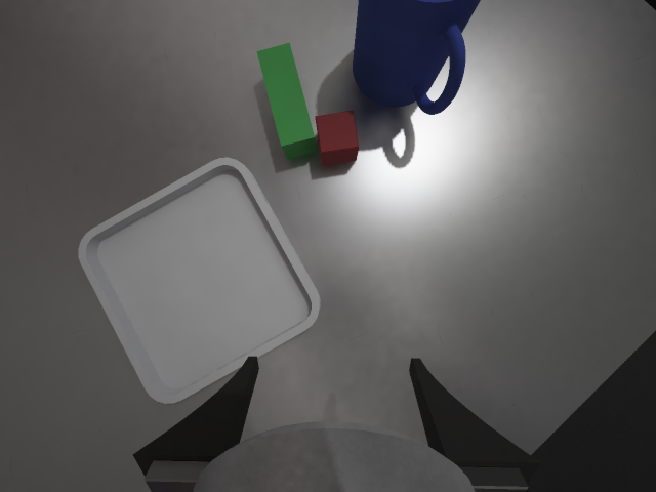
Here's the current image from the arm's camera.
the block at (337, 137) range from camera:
23.7 cm
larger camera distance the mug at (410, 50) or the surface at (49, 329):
The surface at (49, 329)
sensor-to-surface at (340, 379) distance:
26.2 cm
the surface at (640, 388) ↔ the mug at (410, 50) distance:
122.9 cm
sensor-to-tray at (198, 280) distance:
26.6 cm
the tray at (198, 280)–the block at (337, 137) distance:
18.6 cm
